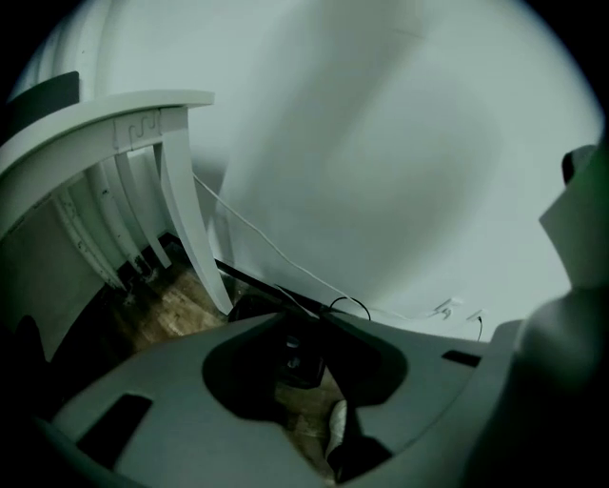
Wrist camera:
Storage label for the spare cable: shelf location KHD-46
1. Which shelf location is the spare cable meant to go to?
KHD-46
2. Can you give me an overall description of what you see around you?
I'm looking through a wide, round-edged view at a plain pale wall, with a white table on the left and a brown, wood-look floor beneath it. A thin white cable runs down across the wall towards what look like outlets at the lower right. Large grey and black parts, probably my own gripper, fill the bottom of the view.
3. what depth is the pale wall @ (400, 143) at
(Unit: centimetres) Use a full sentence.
The distance from the camera to the pale wall @ (400, 143) is 21.1cm.
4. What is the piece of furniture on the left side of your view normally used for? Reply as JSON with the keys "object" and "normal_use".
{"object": "white table", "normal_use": "holding things on its flat top, such as for working or eating"}
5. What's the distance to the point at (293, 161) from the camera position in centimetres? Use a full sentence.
By my estimate, the point at (293, 161) is 29.9cm from the camera.
